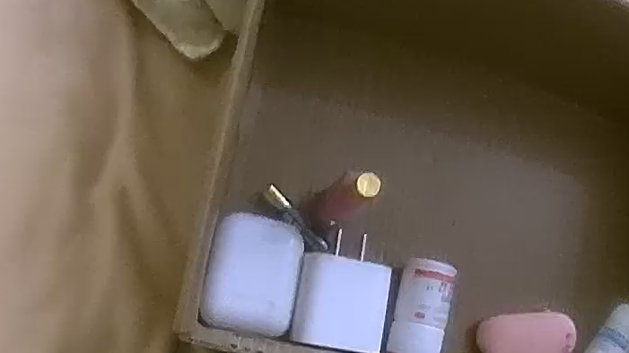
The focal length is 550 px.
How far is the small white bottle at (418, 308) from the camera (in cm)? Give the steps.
Physical span: about 2.7 cm
Edge pixels: (395, 303), (449, 315)
Apparent span = sqrt((449 - 395)^2 + (315 - 303)^2) = 55 px
Distance = focal length * physical span / apparent span = 550 * 2.7 / 55 = 27.0 cm
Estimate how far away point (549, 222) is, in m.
0.293
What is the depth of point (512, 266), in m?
0.285
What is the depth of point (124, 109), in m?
0.283
